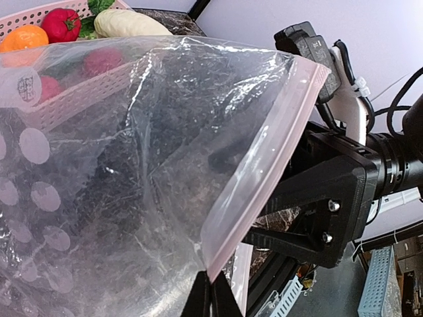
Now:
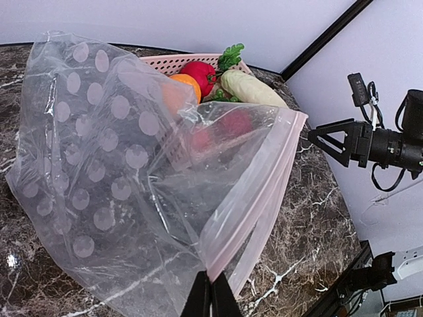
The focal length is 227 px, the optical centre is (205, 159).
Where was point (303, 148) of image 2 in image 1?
[215, 84]
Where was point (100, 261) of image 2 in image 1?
out of view
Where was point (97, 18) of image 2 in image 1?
out of view
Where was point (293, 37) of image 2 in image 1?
out of view
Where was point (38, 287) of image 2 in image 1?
out of view
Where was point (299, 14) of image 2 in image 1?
out of view
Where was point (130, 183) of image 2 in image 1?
out of view
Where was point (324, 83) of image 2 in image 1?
[237, 12]
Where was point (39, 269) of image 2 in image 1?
out of view
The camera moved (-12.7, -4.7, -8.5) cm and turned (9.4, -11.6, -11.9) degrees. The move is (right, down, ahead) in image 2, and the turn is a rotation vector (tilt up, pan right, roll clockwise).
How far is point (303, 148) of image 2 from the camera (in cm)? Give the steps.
Same point in image 1: (215, 84)
Lens distortion: too large to triangulate
Estimated depth ≈ 64.3 cm
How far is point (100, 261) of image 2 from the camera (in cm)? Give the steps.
Same point in image 1: out of view, so can't triangulate
Estimated depth ≈ 23.6 cm
